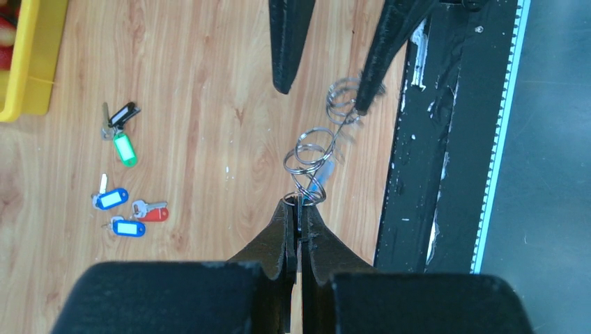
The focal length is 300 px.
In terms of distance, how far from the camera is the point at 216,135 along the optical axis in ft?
1.340

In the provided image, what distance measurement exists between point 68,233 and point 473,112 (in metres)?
0.586

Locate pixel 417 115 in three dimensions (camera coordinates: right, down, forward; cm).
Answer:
(14.6, -6.9, 37.8)

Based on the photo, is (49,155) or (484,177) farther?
(49,155)

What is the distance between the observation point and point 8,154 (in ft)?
1.459

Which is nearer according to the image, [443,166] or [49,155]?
[443,166]

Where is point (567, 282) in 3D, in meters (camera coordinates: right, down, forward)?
(0.330, 0.140, 0.369)

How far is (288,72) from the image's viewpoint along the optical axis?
0.382 feet

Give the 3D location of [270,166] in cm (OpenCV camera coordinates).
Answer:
(-4.1, -0.4, 40.3)

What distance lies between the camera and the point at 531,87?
35.9cm

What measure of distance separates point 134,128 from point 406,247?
40.4 cm

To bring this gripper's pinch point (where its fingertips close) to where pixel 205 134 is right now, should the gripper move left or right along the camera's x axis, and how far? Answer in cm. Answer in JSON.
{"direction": "left", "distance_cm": 12.8}

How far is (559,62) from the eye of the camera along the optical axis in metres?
0.354

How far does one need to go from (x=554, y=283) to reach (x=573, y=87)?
0.241 metres

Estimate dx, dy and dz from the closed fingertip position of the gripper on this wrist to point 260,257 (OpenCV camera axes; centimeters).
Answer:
(-1.0, 0.7, -6.7)

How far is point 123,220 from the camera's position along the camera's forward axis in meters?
0.428

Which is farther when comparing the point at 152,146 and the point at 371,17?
the point at 152,146

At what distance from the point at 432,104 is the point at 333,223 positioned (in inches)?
7.71

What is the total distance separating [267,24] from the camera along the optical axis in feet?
1.285

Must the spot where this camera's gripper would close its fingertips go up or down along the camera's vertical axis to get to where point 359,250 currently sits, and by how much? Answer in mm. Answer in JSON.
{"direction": "down", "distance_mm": 89}

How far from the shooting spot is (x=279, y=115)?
0.398 m

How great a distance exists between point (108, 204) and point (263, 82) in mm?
282

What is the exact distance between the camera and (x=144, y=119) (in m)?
0.418

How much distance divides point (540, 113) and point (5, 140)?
73.4cm

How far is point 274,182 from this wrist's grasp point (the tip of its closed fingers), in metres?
0.257
